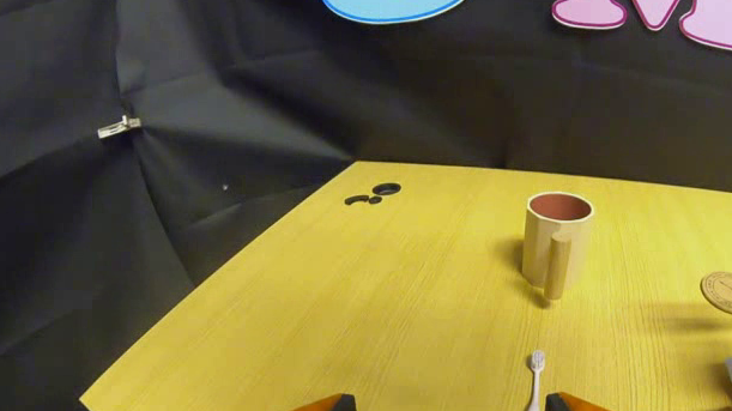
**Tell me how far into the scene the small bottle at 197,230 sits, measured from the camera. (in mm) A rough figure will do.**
not visible

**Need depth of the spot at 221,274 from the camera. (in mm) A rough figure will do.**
508

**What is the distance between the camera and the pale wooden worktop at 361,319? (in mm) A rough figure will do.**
392

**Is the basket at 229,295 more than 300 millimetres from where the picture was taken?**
not in frame

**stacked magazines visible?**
no

